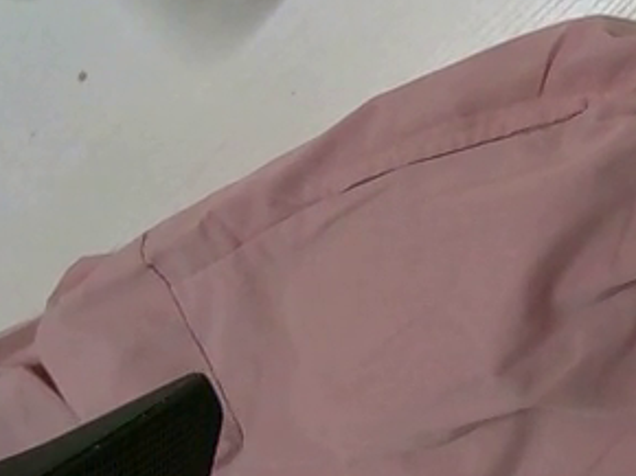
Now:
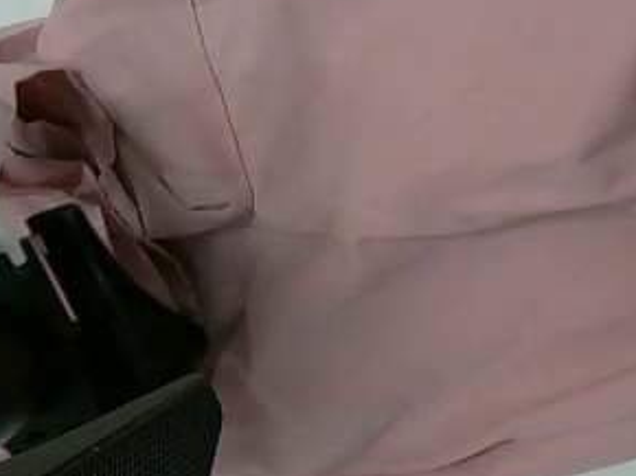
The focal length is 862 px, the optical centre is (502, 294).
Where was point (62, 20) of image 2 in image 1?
[56, 315]
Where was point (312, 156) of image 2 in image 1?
[284, 394]
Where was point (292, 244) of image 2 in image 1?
[278, 469]
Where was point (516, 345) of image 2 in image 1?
out of view
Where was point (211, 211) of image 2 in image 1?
hidden
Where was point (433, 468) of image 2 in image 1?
out of view
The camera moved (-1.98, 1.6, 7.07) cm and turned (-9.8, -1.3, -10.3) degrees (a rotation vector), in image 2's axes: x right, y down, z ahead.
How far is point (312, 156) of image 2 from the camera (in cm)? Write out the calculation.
Same point in image 1: (284, 394)
Lens distortion: small
With the camera's turn undone = (284, 394) rotated by (9.8, 1.3, 10.3) degrees = (304, 208)
Shift in y = 208 - 156 = 52 px
Pixels from centre = 208 - 294 = -86 px
Depth = (focal length * move down - pixels from centre * move ahead) / shift = (862 * 1.6 - (-86) * 7.07) / 52 = (1379.2 - (-608.02)) / 52 = 1987.22 / 52 = 38.2 cm
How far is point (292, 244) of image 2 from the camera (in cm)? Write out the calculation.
Same point in image 1: (278, 469)
Lens distortion: small
With the camera's turn undone = (278, 469) rotated by (9.8, 1.3, 10.3) degrees = (288, 280)
Shift in y = 280 - 244 = 36 px
Pixels from centre = 280 - 294 = -14 px
Depth = (focal length * move down - pixels from centre * move ahead) / shift = (862 * 1.6 - (-14) * 7.07) / 36 = (1379.2 - (-98.98)) / 36 = 1478.18 / 36 = 41.1 cm
